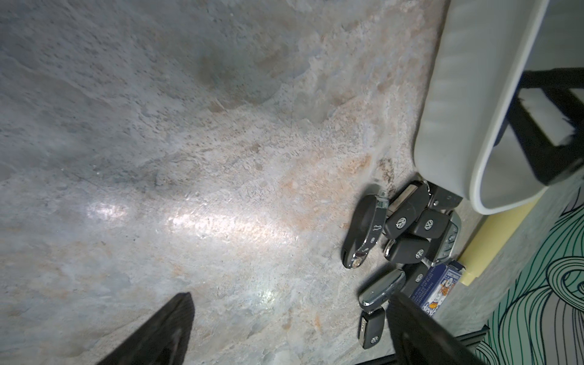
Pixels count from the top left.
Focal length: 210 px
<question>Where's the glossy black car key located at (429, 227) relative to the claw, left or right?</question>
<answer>right</answer>
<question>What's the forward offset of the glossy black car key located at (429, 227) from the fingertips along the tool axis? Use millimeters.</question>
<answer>131 mm</answer>
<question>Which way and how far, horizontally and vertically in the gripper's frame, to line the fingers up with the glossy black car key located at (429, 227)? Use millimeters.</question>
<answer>right: 164 mm, down: 61 mm</answer>
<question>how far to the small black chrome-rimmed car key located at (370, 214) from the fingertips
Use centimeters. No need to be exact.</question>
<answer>13 cm</answer>
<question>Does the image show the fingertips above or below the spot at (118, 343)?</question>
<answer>above</answer>
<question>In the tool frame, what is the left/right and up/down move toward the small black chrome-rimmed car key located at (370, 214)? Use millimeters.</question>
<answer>right: 76 mm, down: 22 mm</answer>
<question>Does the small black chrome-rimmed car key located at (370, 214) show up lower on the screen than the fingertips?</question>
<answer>no</answer>
